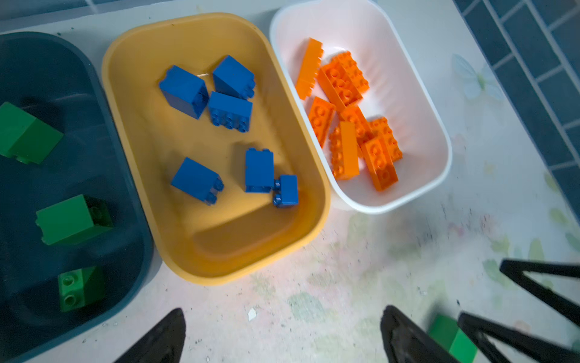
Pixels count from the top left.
Between the yellow container at (216,242) and the green brick at (73,221), which object is the closer one to the gripper's fingertips?
A. the yellow container
B. the green brick
Answer:
A
Taking the blue brick at (184,88) as reference, does the green brick at (73,221) lie to the right or left of it in the picture?
A. left
B. right
Answer:
A
Judging by the image, which way, down or up, should the green brick at (73,221) go to reach the blue brick at (184,88)?
A. up
B. down
Answer:
A
